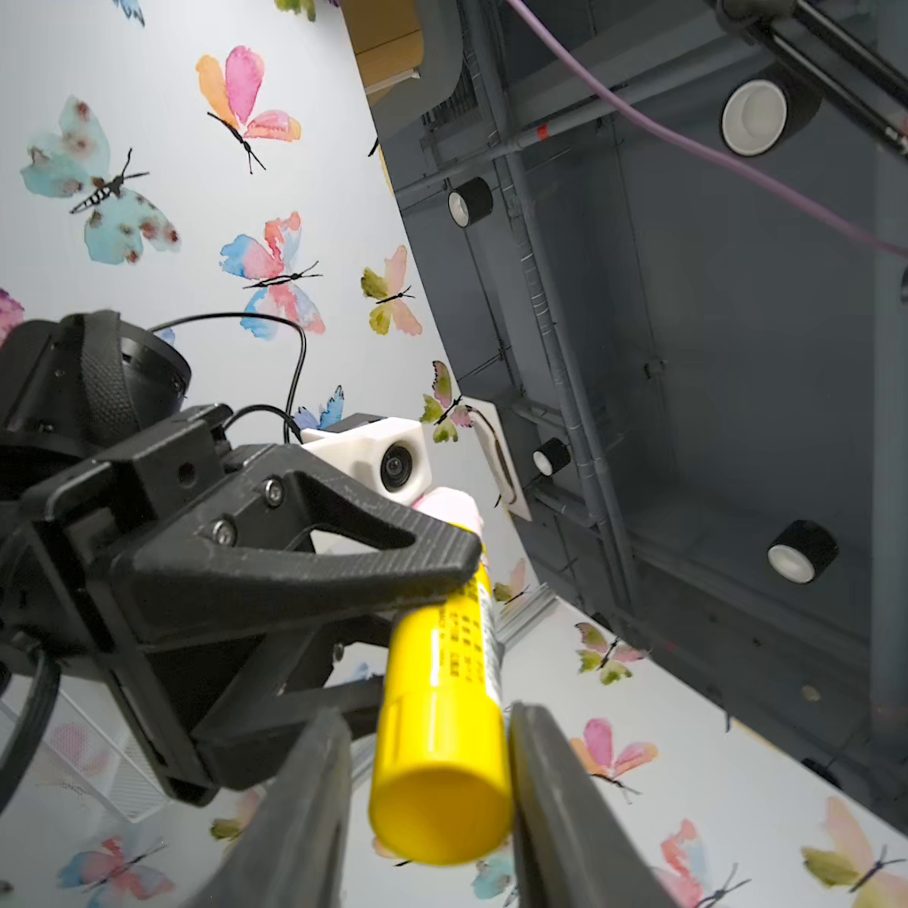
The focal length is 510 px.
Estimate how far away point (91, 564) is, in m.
0.121
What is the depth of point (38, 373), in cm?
19.8
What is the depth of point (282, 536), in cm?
14.3
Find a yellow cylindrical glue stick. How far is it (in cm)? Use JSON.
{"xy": [440, 802], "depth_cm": 7.9}
